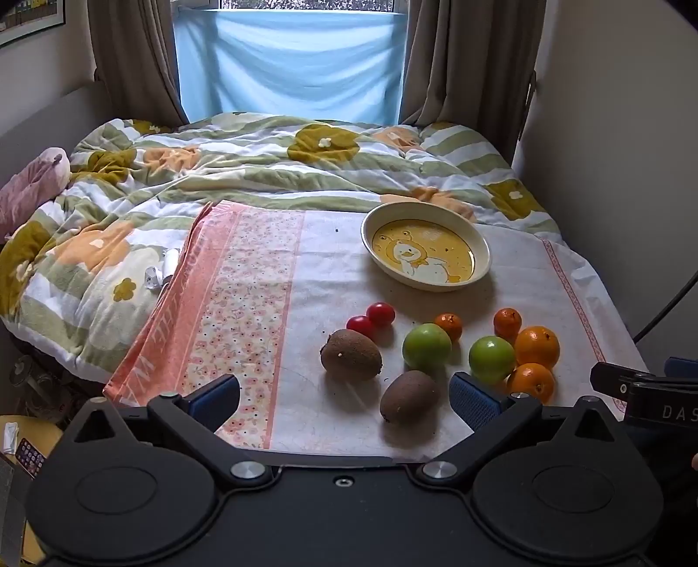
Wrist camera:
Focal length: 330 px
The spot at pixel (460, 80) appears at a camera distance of 105.6 centimeters.
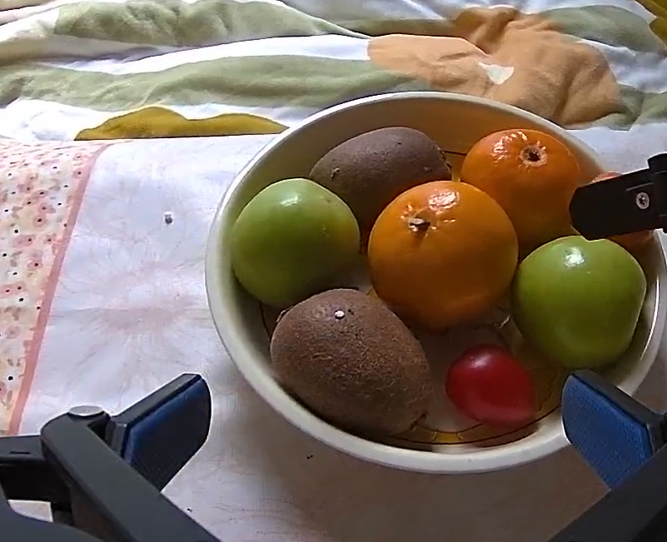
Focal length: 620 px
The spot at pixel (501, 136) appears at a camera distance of 26.8 centimeters.
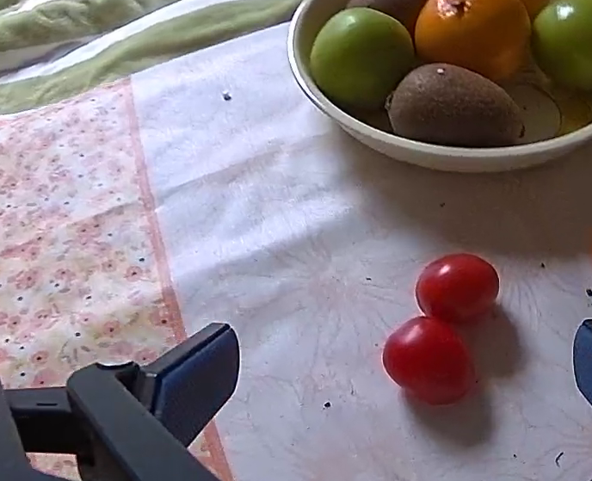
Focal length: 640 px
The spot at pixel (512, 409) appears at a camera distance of 23.1 centimeters.
